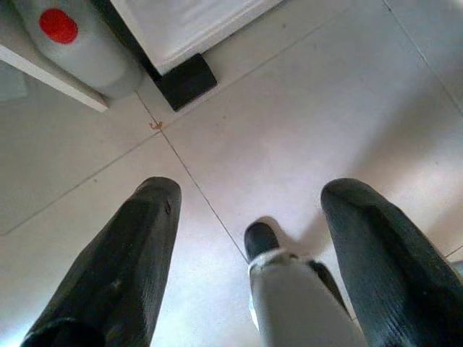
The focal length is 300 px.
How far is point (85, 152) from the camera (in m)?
0.67
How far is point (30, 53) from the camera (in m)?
0.44
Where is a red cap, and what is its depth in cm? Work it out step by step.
Location: (71, 37)
Endpoints: (48, 37), (68, 15)
Size in pixels = sqrt((68 - 48)**2 + (37 - 15)**2) = 30 px
True size ~ 4.2 cm
Depth = focal length * true size / size in pixels = 300 * 4.2 / 30 = 42.0 cm
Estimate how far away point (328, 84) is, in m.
0.66
